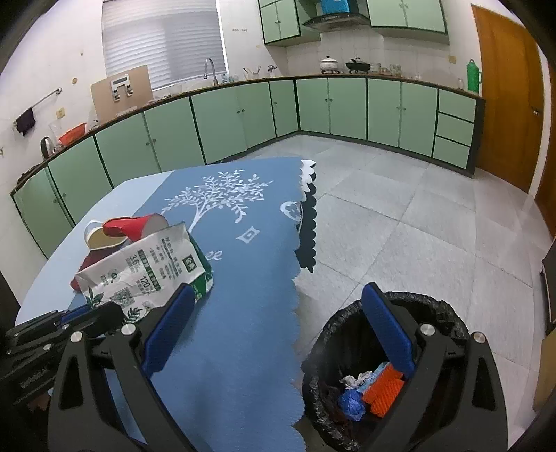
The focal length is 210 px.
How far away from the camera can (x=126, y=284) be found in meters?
0.138

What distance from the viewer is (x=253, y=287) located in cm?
19.3

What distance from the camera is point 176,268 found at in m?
0.173

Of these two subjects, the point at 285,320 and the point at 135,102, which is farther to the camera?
the point at 135,102

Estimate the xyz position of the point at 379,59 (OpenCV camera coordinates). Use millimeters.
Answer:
(1169, -1942, 1675)

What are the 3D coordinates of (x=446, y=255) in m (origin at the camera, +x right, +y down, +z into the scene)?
(0.794, 0.129, 0.775)

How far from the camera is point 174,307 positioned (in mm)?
85

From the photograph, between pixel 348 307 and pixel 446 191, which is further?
pixel 446 191

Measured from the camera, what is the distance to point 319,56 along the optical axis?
2146 millimetres

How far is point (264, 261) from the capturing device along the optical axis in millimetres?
216

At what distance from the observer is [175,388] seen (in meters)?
0.119

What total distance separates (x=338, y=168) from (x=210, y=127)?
118.0 cm

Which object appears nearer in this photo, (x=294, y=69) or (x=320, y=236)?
(x=320, y=236)

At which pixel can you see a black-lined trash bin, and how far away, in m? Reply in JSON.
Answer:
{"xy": [448, 313], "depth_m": 0.307}

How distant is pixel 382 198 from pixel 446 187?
63.5 centimetres

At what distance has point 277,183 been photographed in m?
0.353

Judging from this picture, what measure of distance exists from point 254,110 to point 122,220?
2.118 m

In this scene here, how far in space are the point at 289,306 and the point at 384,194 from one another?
127.3cm
